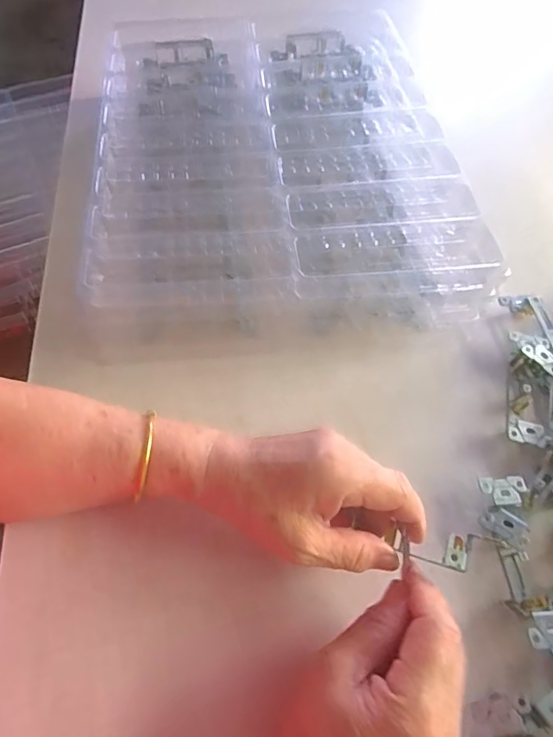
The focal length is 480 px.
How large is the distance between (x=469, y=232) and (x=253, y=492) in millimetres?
291

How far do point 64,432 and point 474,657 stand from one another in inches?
12.27

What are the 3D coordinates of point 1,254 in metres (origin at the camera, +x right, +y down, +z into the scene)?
(-0.402, -0.166, 0.660)

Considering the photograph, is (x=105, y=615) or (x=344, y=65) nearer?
(x=105, y=615)

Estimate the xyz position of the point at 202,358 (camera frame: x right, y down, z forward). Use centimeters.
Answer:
(-6.9, -1.0, 43.4)

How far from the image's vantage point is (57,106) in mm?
877

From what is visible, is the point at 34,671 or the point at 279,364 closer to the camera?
the point at 34,671

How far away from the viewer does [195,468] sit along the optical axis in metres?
0.312

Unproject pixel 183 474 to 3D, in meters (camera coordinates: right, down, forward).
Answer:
(-0.061, 0.068, 0.311)

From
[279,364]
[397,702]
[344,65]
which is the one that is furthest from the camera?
[344,65]

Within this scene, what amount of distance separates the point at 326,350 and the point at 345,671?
251 mm

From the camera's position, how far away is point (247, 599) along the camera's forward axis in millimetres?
337

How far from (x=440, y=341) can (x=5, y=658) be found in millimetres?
418

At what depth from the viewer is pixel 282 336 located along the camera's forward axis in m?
0.445

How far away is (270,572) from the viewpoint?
13.63 inches

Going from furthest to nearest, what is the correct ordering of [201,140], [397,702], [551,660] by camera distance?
[201,140] > [551,660] > [397,702]

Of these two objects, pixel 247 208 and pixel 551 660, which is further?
pixel 247 208

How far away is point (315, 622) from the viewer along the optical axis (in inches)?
12.90

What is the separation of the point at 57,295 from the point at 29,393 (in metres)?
0.147

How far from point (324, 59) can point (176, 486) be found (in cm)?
51.4

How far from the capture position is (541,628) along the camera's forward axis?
0.330m

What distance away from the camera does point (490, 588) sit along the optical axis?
364 millimetres

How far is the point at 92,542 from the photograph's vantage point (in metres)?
0.349
